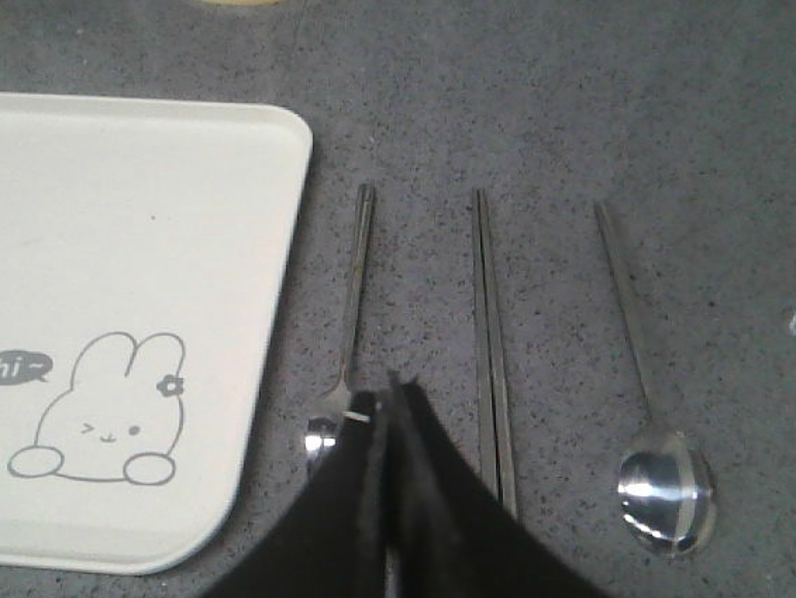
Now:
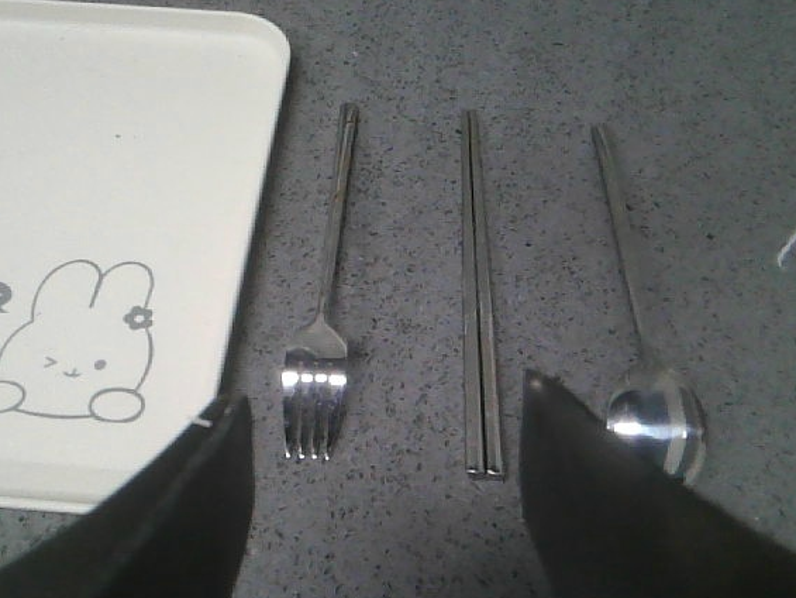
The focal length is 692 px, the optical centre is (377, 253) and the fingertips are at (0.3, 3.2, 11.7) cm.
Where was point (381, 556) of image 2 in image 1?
out of view
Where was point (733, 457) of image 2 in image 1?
[743, 517]
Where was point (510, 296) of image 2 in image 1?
[522, 362]
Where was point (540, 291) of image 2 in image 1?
[550, 357]
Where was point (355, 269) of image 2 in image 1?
[374, 338]
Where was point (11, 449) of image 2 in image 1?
[50, 511]
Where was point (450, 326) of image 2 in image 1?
[465, 391]
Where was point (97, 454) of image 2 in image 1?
[131, 517]
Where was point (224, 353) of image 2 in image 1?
[251, 418]
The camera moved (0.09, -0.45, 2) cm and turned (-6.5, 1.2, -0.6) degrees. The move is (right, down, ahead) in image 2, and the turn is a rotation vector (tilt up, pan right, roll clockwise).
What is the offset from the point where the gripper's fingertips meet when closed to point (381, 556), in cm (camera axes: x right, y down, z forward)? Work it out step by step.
In image 1: out of view, so can't triangulate
Depth by eye ≈ 23.8 cm
Right of the camera = (x - centre x) * depth / focal length = (381 - 377) * 23.8 / 692 = 0.1 cm
Down from the camera = (y - centre y) * depth / focal length = (556 - 253) * 23.8 / 692 = 10.4 cm
From the fingertips = (right, down, depth) - fingertips = (0.1, 10.4, 23.8) - (0.3, 3.2, 11.7) = (-0.2, 7.2, 12.1) cm
Between the fingers? no
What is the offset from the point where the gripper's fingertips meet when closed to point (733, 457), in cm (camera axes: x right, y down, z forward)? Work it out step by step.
In image 1: (743, 517)
Lens distortion: small
Without the rotation = (743, 517) rotated by (6.5, -1.2, 0.6) degrees = (710, 432)
Parallax in y = 432 - 457 = -25 px
Pixels from centre = 432 - 253 = 179 px
Depth = (focal length * move down - pixels from centre * move ahead) / parallax = (692 * (-0.45) - 179 * 2) / (-25) = (-311.4 - 358) / (-25) = -669.4 / (-25) = 26.8 cm
Right of the camera ≈ 13.6 cm
Down from the camera ≈ 7.8 cm
From the fingertips = (right, down, depth) - fingertips = (13.6, 7.8, 26.8) - (0.3, 3.2, 11.7) = (13.3, 4.6, 15.1) cm
Between the fingers? no
